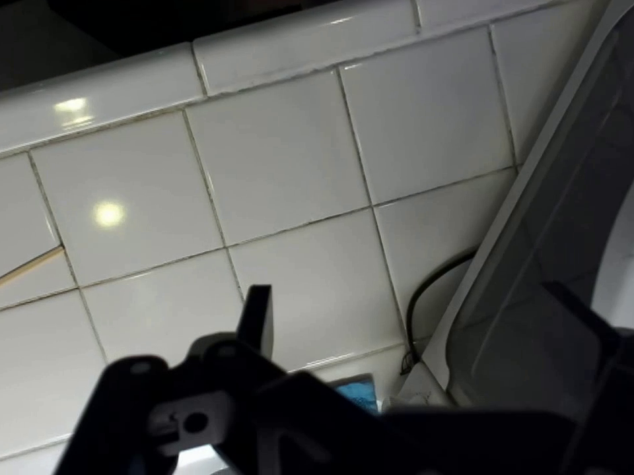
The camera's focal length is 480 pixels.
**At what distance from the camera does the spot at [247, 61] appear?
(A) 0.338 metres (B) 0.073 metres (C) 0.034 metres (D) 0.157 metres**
(A) 0.338 metres

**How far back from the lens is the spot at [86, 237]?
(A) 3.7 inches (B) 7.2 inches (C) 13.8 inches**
(C) 13.8 inches

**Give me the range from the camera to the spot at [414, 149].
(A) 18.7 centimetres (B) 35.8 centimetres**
(B) 35.8 centimetres

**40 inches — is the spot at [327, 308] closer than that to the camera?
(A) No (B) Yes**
(B) Yes

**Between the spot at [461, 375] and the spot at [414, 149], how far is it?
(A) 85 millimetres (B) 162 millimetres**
(B) 162 millimetres

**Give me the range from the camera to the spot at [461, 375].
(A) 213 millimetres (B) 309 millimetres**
(B) 309 millimetres

